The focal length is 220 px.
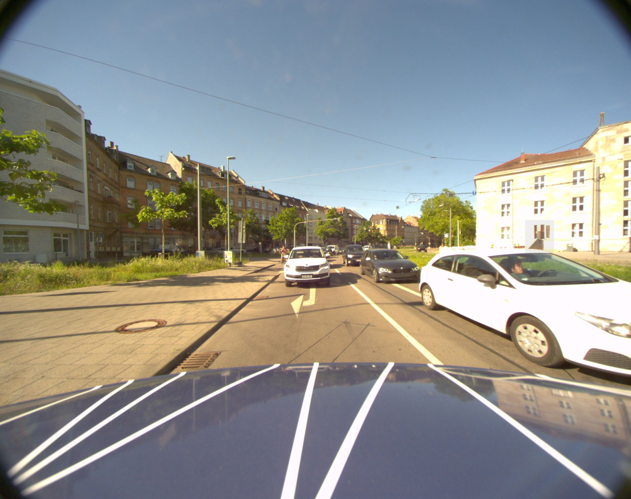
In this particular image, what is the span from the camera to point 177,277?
11.6 m

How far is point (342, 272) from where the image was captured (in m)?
14.1

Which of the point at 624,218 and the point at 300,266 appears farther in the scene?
the point at 624,218

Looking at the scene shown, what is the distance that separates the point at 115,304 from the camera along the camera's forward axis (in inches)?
245

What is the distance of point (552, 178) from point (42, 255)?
6270 cm

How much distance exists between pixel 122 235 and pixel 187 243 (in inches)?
433

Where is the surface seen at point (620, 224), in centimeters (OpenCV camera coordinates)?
(3652, -328, 2663)

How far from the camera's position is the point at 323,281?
334 inches

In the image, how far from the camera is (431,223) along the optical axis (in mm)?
59337

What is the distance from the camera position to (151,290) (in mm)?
8321

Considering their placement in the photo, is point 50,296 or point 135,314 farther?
point 50,296

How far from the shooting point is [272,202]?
68.5 metres

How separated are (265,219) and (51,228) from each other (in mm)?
45110

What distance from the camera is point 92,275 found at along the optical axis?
10101 millimetres

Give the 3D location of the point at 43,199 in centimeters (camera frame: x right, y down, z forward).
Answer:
(-957, -183, 776)

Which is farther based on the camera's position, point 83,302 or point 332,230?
point 332,230

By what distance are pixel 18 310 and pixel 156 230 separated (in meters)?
45.8

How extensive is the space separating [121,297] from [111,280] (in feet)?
12.9

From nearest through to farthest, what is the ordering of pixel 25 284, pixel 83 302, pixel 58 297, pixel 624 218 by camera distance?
pixel 83 302, pixel 58 297, pixel 25 284, pixel 624 218

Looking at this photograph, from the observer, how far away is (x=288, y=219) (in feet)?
165

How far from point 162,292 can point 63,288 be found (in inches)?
143

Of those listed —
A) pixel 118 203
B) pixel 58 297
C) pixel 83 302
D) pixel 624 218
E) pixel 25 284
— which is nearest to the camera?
pixel 83 302

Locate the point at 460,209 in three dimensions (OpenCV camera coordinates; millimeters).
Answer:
(39290, -11642, 60584)
